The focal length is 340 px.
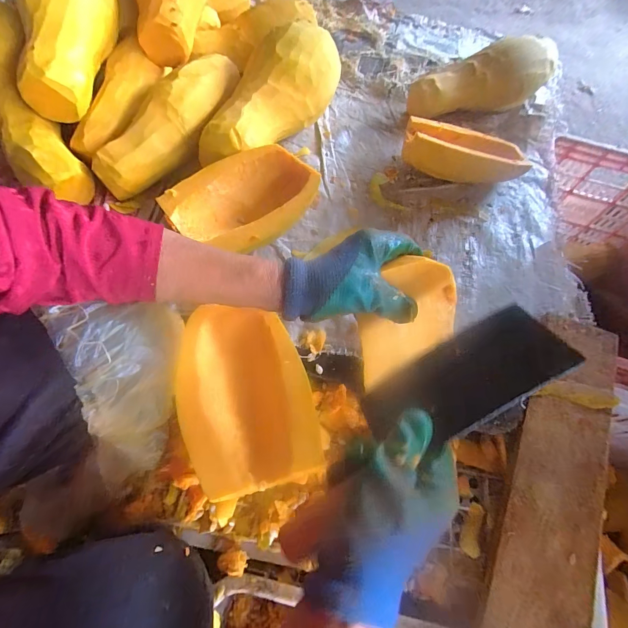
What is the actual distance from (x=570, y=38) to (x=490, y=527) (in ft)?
7.54

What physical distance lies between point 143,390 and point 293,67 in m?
0.51

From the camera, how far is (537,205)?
0.59 m

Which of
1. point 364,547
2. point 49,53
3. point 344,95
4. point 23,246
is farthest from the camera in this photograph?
point 344,95

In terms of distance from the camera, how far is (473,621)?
321 mm

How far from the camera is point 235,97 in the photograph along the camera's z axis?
521 mm

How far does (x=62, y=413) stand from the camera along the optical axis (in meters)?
0.29

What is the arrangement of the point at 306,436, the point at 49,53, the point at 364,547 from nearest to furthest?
the point at 364,547 < the point at 306,436 < the point at 49,53

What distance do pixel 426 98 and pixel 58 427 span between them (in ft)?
2.49

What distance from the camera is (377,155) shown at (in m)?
0.61

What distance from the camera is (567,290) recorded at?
52.4 centimetres

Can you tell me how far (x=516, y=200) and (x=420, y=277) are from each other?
41.3 centimetres

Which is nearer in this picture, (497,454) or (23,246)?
(23,246)

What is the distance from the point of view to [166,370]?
31.6 cm

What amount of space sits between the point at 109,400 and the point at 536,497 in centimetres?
44.3

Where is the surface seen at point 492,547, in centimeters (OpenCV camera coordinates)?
(18.9, 24.7, 35.5)

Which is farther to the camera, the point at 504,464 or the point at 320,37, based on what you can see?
the point at 320,37

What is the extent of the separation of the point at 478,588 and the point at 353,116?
0.75 meters

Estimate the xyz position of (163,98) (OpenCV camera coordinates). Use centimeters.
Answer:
(-22.0, -31.4, 49.0)

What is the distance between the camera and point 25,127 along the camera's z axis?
0.47 meters

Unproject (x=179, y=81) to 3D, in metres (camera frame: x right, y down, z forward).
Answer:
(-0.198, -0.342, 0.494)

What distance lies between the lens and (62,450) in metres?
0.30

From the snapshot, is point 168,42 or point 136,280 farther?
point 168,42
